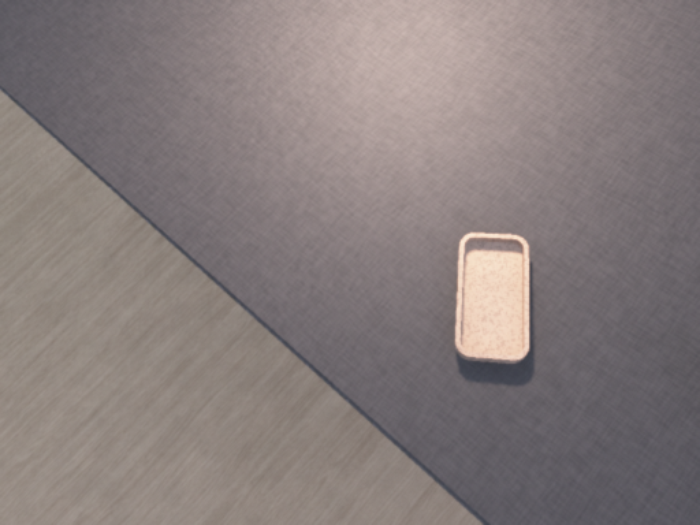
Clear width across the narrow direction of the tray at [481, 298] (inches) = 1.9
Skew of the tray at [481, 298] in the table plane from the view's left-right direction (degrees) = 84
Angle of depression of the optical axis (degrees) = 66
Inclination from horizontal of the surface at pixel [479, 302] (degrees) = 0
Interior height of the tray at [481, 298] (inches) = 0.3
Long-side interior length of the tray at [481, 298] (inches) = 3.8
